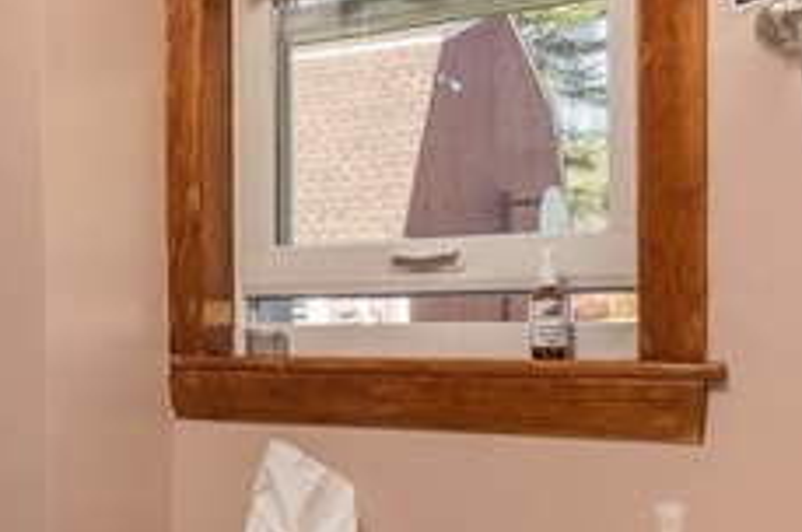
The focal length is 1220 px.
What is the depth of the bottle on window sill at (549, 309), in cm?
135.2
